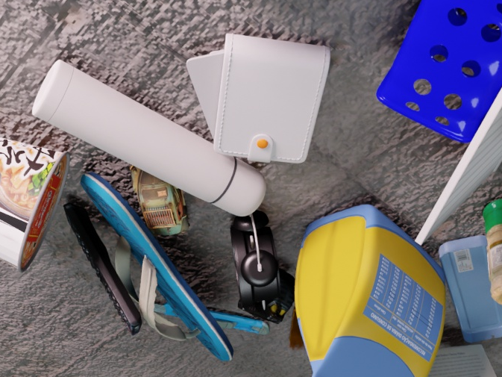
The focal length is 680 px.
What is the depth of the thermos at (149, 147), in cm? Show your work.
Edge pixels: (42, 84), (263, 197)
True size across the view ≈ 22.9 cm
Apparent size = sqrt((263 - 42)^2 + (197 - 84)^2) = 248 px
Distance from the camera = focal length * true size / apparent size = 680 * 22.9 / 248 = 62.8 cm
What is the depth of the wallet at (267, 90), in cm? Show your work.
Edge pixels: (186, 65), (329, 65)
True size across the view ≈ 12.4 cm
Apparent size = 329 - 186 = 143 px
Distance from the camera = focal length * true size / apparent size = 680 * 12.4 / 143 = 59.0 cm
